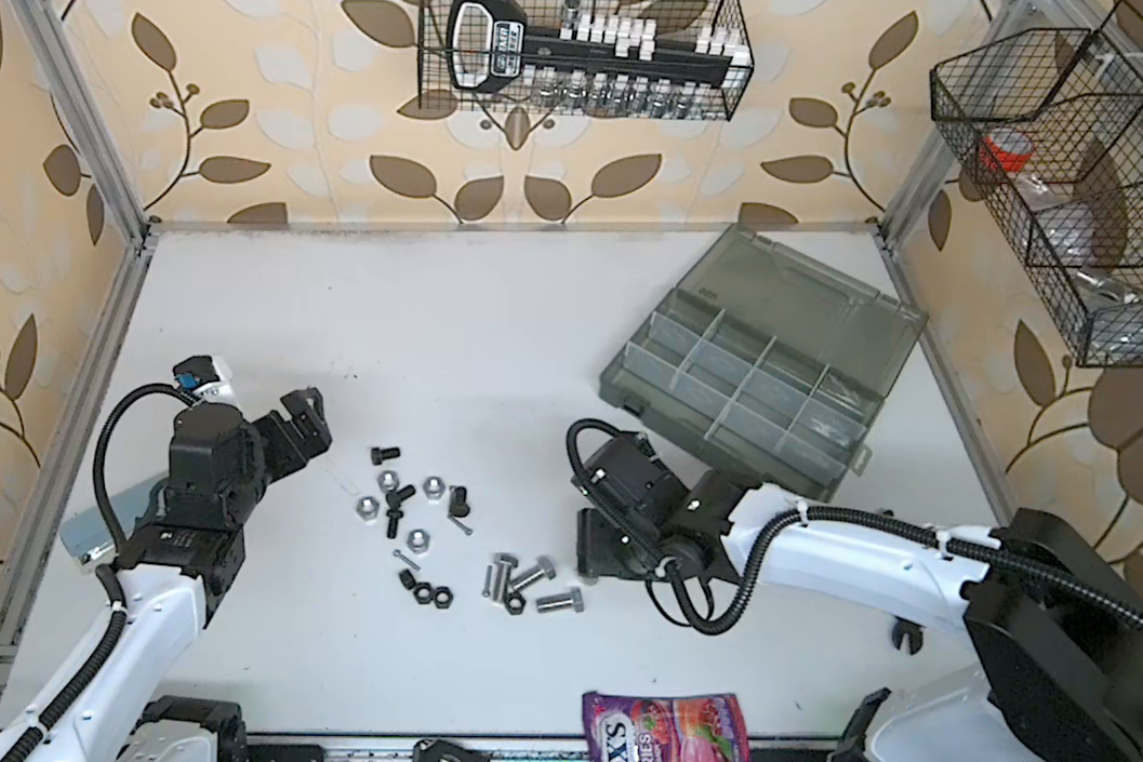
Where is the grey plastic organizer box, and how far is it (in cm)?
(768, 359), 105.9 cm
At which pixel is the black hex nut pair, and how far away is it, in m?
(424, 593), 0.875 m
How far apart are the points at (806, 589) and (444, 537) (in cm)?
44.5
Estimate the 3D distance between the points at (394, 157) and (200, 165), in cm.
28.9
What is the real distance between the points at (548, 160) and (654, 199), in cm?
18.2
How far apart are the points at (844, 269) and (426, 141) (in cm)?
63.8
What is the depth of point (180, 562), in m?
0.598
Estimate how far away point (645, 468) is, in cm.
69.2
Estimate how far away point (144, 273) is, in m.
1.186
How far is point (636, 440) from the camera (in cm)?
81.2
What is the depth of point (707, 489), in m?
0.645
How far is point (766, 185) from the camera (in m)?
1.199
